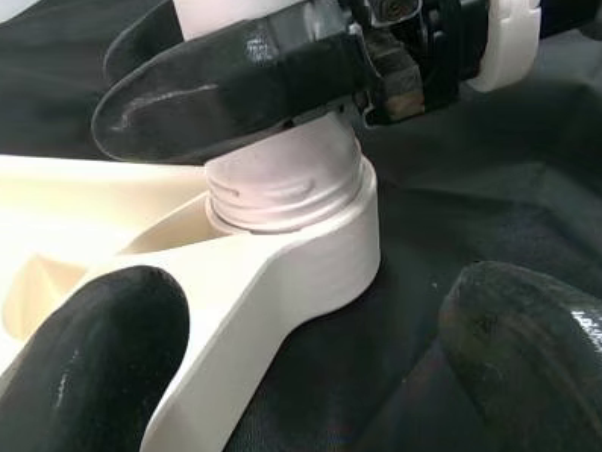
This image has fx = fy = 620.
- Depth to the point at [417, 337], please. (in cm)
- 19.6 centimeters
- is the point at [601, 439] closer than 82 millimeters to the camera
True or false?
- true
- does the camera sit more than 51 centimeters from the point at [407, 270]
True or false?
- false
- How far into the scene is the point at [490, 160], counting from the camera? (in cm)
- 26.5 centimeters
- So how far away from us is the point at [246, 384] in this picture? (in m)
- 0.176 meters
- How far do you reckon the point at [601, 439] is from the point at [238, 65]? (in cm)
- 9.9 centimeters
